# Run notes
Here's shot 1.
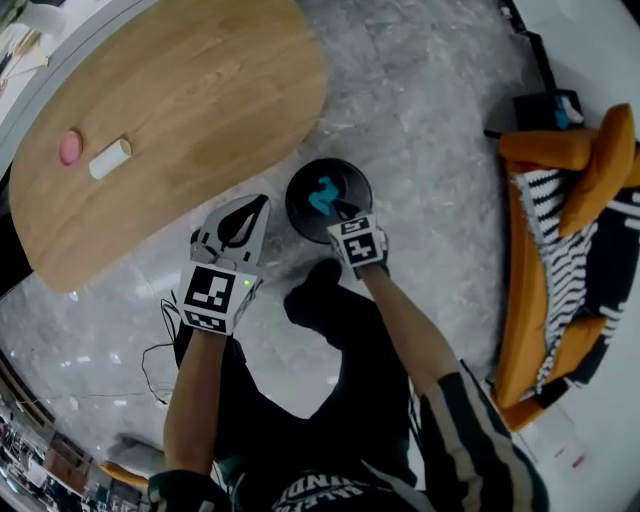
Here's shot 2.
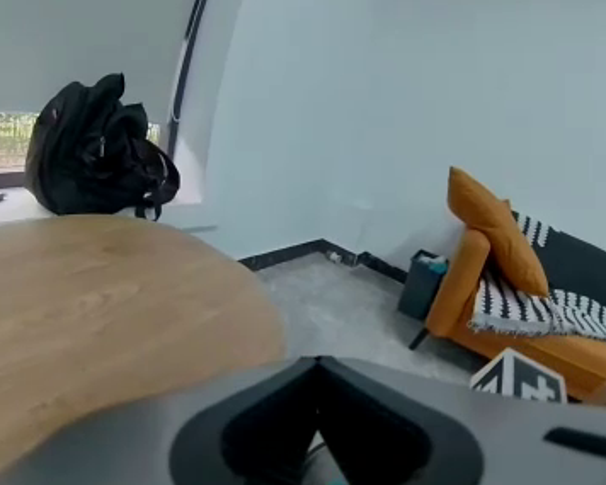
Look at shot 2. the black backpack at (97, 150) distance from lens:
480 millimeters.
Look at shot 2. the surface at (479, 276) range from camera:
773 millimeters.
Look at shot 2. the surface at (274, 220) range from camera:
1230 millimeters.
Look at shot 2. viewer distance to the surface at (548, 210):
1000 millimeters.
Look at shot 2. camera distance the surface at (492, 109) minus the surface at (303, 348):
189 millimeters.
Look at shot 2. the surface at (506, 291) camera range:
776 millimeters.
